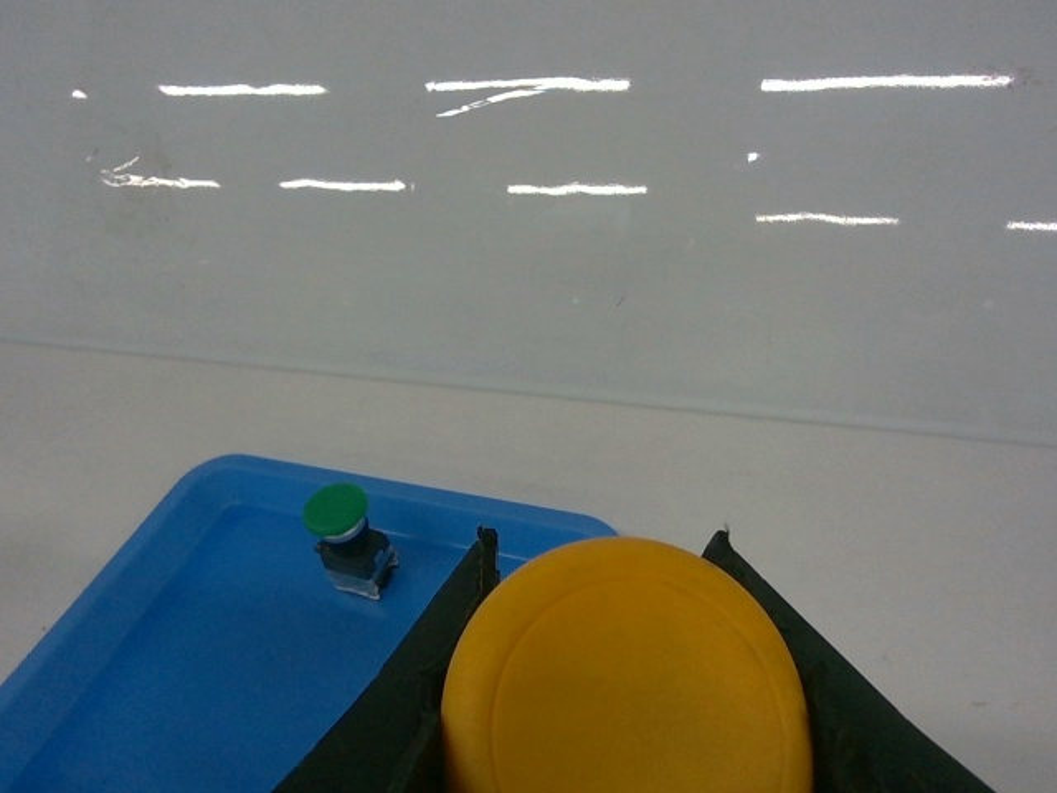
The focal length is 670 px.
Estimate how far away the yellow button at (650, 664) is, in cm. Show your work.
Actual size ≈ 3.7 cm
Endpoints: (451, 664), (793, 664)
Apparent size = 793 - 451 = 342 px
Depth = focal length × actual size / apparent size = 670 × 3.7 / 342 = 7.2 cm
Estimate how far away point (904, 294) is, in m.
0.473
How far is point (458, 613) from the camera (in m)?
0.078
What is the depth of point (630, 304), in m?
0.522
